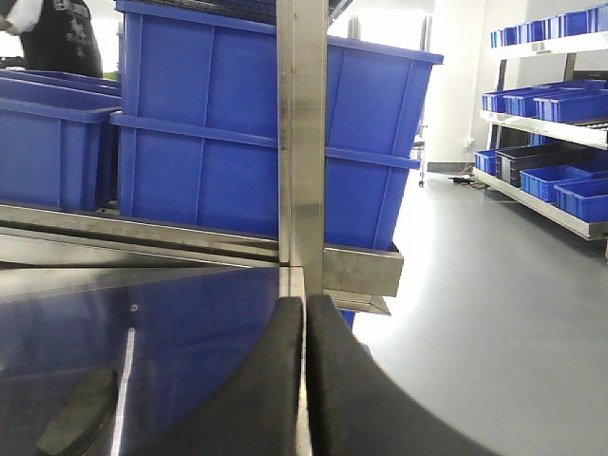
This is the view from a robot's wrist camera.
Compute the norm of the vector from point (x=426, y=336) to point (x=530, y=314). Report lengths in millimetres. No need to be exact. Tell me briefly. 515 mm
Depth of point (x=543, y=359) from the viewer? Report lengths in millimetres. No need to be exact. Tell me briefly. It's 1753 mm away.
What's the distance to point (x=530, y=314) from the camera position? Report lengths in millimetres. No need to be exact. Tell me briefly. 2053 mm from the camera.
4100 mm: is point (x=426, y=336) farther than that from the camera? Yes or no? no
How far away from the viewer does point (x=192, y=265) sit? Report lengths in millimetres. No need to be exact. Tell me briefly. Estimated at 678 mm.
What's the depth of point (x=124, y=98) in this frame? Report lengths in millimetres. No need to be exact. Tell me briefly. Point (x=124, y=98) sits about 684 mm away.
